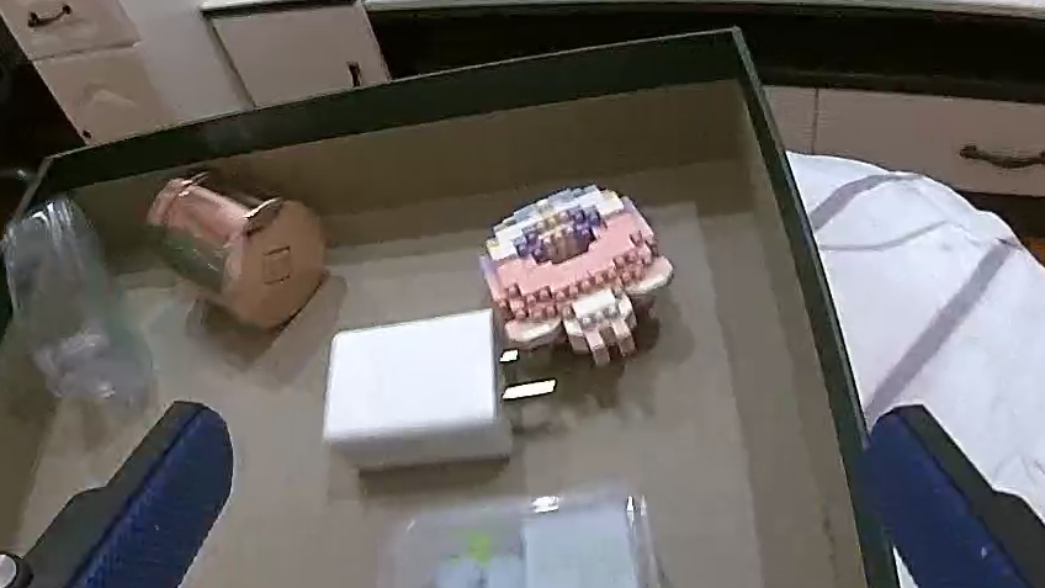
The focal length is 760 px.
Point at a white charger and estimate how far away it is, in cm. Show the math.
Pixel: (418, 388)
Endpoints: (405, 322), (423, 466)
Size in the image = sqrt((423 - 405)**2 + (466 - 322)**2) = 145 px
Real size ~ 4.2 cm
Distance from the camera = focal length * real size / size in the image = 760 * 4.2 / 145 = 22.0 cm
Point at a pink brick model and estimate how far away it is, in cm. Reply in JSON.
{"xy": [572, 265], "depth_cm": 21.9}
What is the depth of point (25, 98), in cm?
184.9
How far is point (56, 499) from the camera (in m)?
0.218
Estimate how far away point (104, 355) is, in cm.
21.6
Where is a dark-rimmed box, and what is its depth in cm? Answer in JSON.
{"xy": [806, 273], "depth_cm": 17.6}
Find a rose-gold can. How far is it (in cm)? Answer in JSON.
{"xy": [239, 247], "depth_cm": 23.3}
